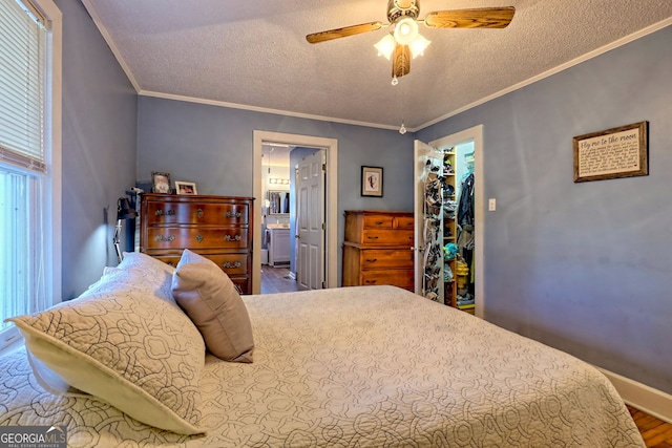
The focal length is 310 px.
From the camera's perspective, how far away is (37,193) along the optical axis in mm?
1353

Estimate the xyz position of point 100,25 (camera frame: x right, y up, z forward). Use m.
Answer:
(-1.47, 1.24, 1.94)

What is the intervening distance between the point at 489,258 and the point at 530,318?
641 mm

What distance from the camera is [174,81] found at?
109 inches

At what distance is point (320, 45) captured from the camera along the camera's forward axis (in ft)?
7.13

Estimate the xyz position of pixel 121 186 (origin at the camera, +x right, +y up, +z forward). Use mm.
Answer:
(-1750, 308, 2531)

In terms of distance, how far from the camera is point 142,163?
3.08 m

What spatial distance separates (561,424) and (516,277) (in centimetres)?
215

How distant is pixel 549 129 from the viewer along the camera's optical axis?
8.41 ft

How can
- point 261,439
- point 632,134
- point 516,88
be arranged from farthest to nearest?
point 516,88, point 632,134, point 261,439

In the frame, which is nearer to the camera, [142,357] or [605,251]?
[142,357]

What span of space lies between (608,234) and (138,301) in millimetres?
2817

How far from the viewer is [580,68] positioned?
92.9 inches

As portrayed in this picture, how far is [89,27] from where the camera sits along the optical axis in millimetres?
1809

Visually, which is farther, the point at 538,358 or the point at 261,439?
the point at 538,358

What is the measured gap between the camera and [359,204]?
13.1 ft

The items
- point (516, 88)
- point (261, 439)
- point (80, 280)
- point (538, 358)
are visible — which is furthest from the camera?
point (516, 88)

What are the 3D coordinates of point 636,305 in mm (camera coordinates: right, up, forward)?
(1983, -540, 2047)

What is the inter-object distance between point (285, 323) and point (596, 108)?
8.65 feet

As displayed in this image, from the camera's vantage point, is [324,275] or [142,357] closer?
[142,357]

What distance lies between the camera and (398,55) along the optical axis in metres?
1.69

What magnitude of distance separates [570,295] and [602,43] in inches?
71.8

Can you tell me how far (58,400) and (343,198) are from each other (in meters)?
3.39
